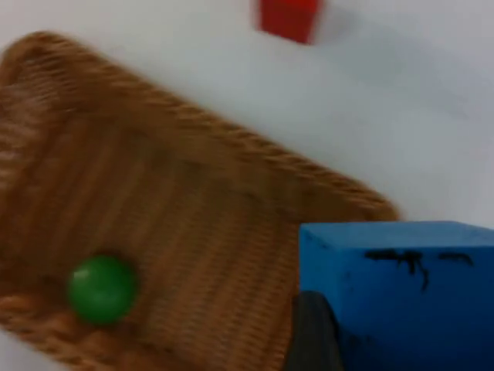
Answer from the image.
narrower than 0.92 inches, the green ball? Nope
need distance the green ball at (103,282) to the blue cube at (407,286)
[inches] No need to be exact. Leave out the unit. 10
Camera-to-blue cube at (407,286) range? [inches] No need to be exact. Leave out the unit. 4
